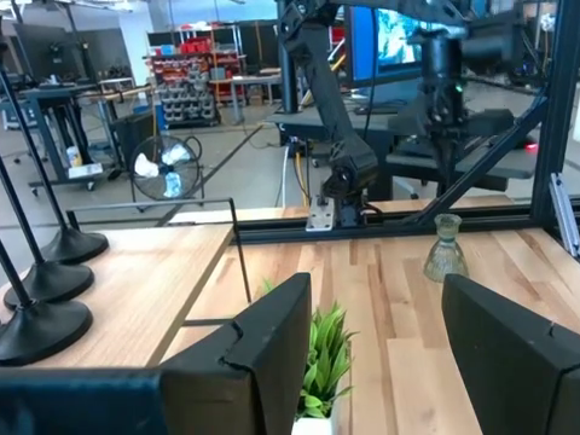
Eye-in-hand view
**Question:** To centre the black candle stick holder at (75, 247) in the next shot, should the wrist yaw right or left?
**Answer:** left

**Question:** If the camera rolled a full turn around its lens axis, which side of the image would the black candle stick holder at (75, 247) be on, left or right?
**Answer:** left

